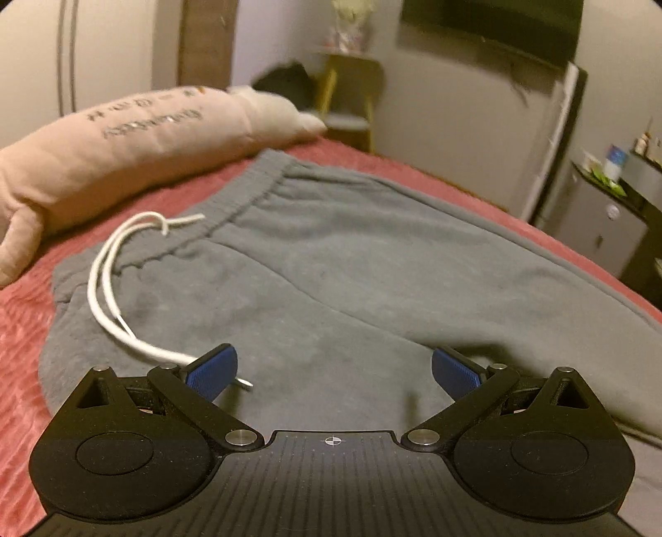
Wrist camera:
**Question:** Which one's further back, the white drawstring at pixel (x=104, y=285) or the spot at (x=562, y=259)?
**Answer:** The spot at (x=562, y=259)

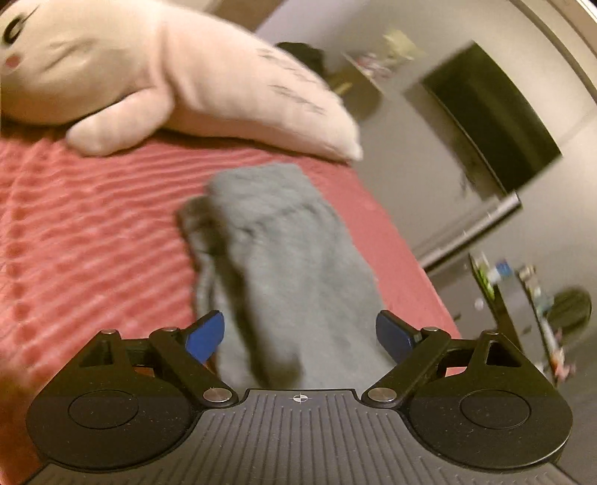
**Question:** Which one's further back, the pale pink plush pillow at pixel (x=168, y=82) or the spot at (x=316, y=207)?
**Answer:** The spot at (x=316, y=207)

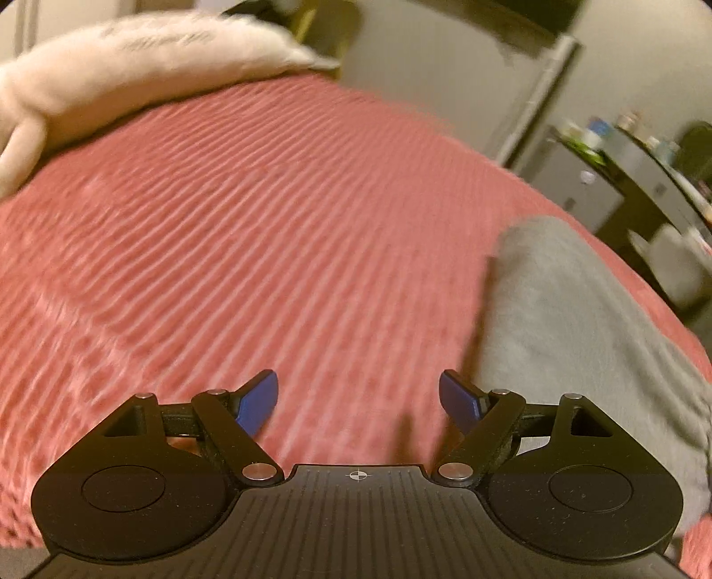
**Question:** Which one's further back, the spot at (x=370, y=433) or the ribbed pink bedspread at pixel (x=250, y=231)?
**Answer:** The ribbed pink bedspread at pixel (x=250, y=231)

